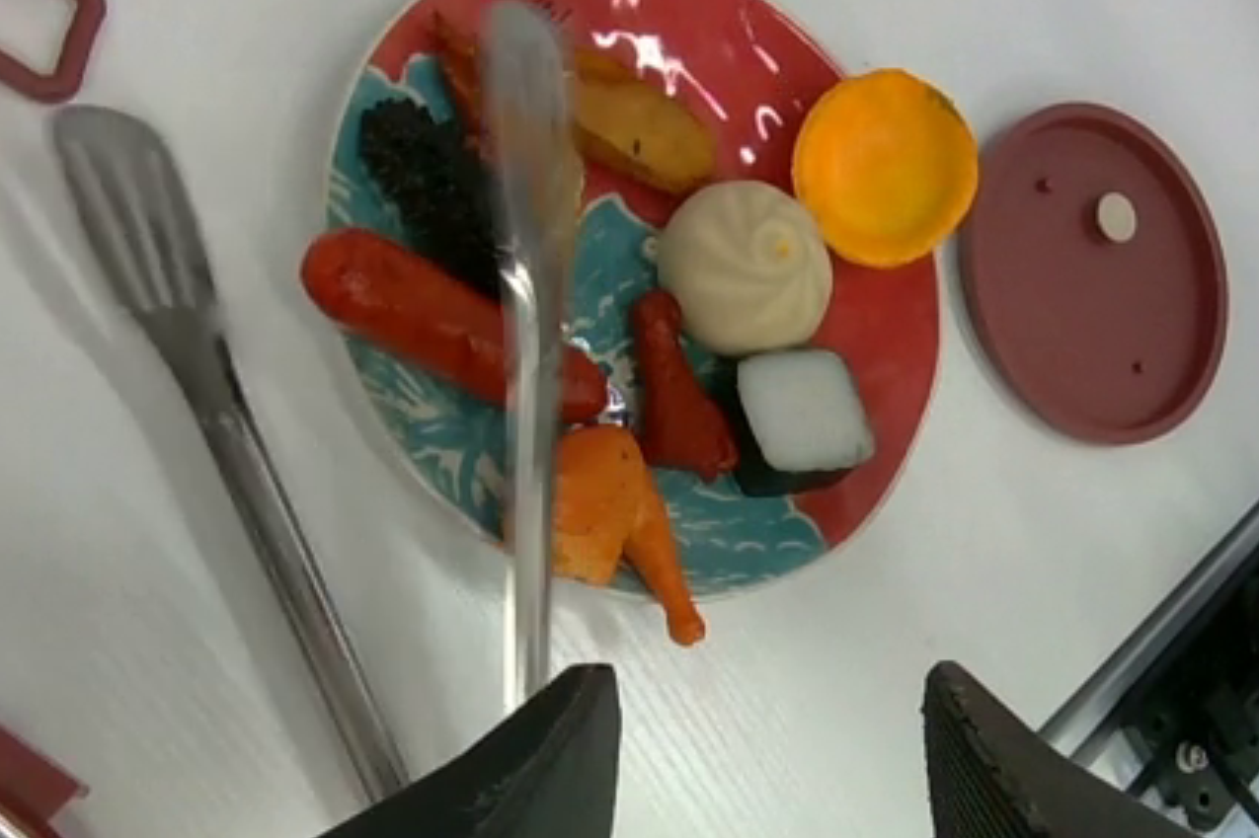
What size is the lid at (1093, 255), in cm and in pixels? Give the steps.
Physical size ≈ 14.3 cm
Opposite edges: (1093, 105), (1093, 439)
Apparent size = 439 − 105 = 334 px
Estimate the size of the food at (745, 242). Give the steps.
Physical size ≈ 5.5 cm
Opposite edges: (745, 182), (745, 353)
Apparent size = 353 − 182 = 171 px
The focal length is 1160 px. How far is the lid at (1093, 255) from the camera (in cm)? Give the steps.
Distance from the camera = focal length × physical size / apparent size = 1160 × 14.3 / 334 = 49.7 cm
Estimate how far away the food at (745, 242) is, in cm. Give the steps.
Distance from the camera = focal length × physical size / apparent size = 1160 × 5.5 / 171 = 37.3 cm
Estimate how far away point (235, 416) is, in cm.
32.7
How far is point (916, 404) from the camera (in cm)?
41.1
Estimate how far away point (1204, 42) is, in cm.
54.7
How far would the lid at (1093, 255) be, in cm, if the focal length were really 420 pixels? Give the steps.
Distance from the camera = focal length × physical size / apparent size = 420 × 14.3 / 334 = 18.0 cm
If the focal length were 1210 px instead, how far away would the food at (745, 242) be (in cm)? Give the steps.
Distance from the camera = focal length × physical size / apparent size = 1210 × 5.5 / 171 = 38.9 cm
